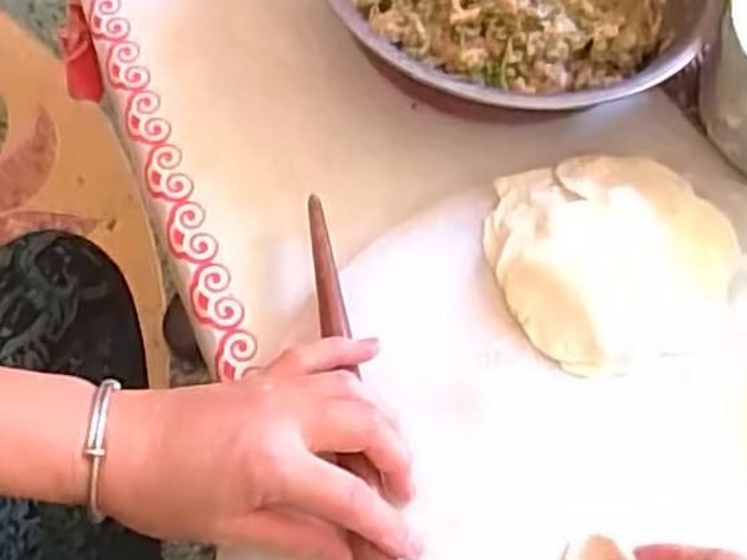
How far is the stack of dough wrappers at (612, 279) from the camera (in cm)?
47.5
